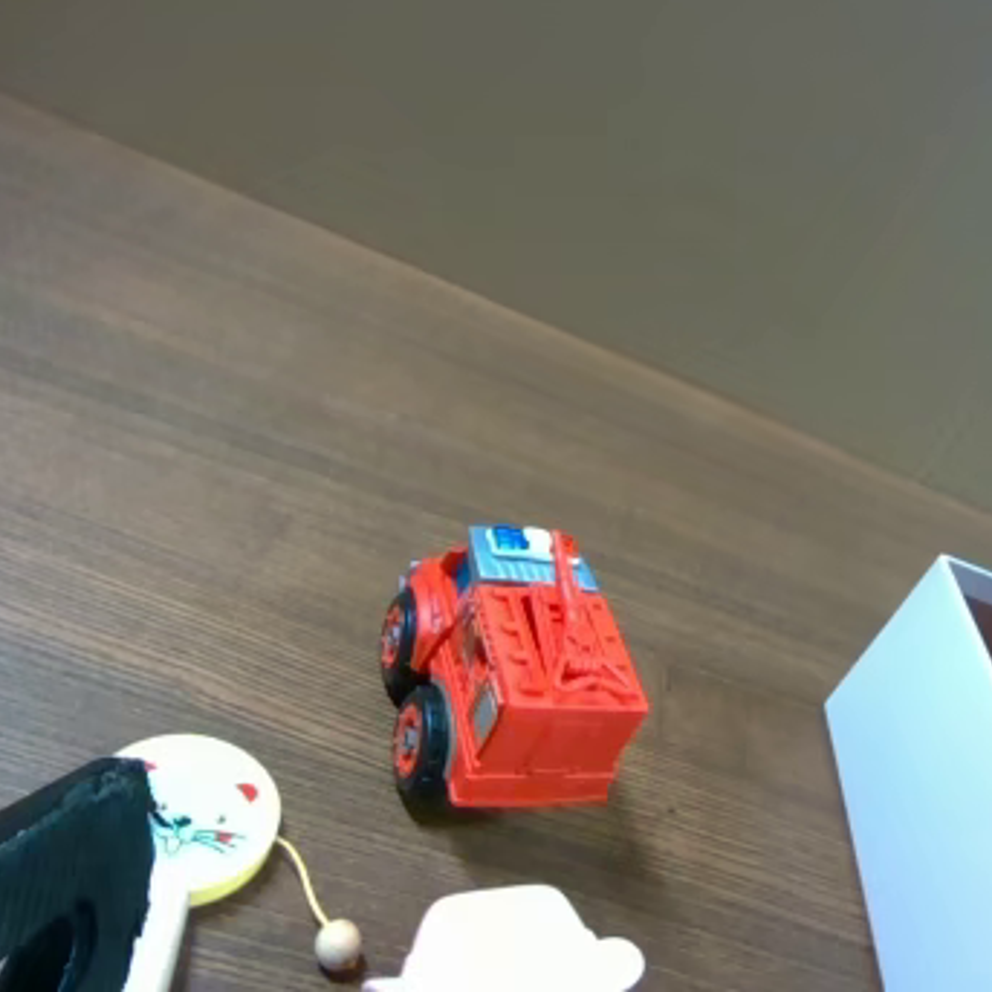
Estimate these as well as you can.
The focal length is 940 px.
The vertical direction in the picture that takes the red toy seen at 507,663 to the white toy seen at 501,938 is down.
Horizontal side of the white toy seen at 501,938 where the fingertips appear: right
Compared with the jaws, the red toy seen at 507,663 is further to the left in the image.
